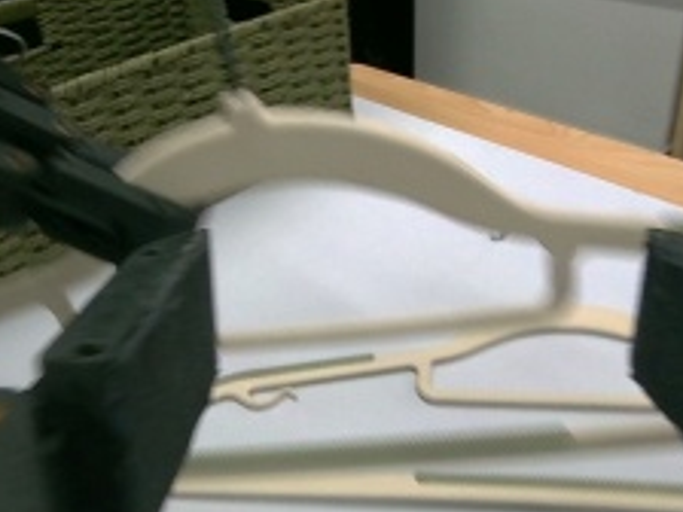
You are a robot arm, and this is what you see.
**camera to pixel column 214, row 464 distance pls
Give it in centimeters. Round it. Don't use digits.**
Thirty-one centimetres.

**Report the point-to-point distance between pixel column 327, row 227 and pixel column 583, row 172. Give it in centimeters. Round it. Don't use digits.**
Twenty-one centimetres.

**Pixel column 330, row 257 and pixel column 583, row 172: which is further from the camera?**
Pixel column 583, row 172.

